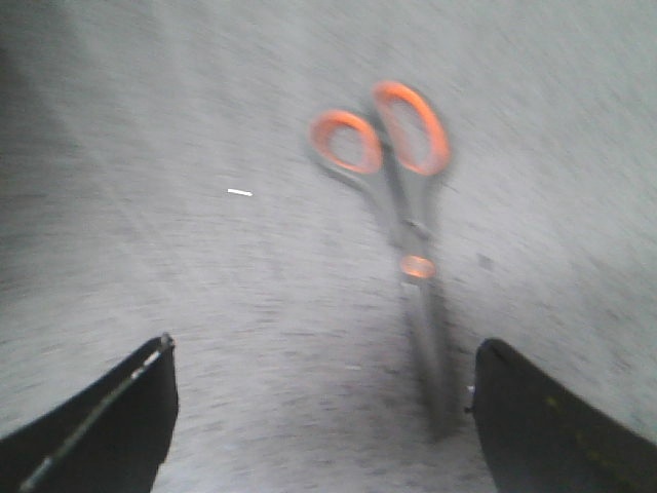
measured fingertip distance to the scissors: 6.7 inches.
